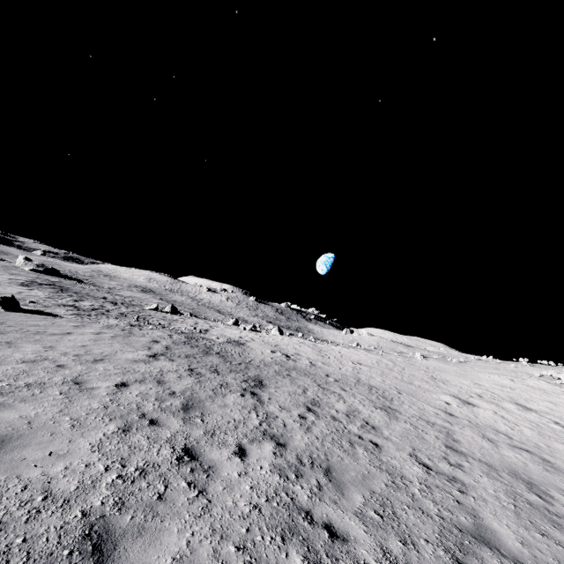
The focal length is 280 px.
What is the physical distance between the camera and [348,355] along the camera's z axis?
23688 millimetres

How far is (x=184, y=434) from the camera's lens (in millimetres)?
5973

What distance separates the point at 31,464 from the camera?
4105mm

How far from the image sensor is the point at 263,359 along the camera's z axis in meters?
16.5

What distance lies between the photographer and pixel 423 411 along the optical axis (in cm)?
1190

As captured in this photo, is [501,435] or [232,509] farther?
[501,435]

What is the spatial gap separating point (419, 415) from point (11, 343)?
14857 millimetres

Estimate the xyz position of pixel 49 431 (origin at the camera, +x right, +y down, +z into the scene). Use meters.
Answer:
(-4.10, 2.64, 4.98)

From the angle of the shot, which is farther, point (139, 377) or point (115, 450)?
point (139, 377)

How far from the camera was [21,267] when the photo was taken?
181 feet

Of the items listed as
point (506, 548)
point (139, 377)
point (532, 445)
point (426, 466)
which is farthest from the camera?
point (532, 445)

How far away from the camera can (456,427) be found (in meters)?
10.5

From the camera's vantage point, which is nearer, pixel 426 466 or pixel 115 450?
pixel 115 450

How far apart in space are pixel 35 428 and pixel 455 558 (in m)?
7.17

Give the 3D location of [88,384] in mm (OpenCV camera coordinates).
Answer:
(-5003, 2655, 7293)

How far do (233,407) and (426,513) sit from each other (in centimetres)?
505

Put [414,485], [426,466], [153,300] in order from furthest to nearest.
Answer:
[153,300] > [426,466] > [414,485]

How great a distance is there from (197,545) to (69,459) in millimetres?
2507

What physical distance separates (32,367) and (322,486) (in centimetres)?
798

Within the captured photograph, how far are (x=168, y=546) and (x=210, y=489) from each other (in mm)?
1181

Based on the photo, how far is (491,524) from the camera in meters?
5.29

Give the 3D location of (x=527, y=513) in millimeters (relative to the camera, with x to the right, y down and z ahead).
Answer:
(5144, 4848, 5910)

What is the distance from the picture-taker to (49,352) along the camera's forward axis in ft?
30.2
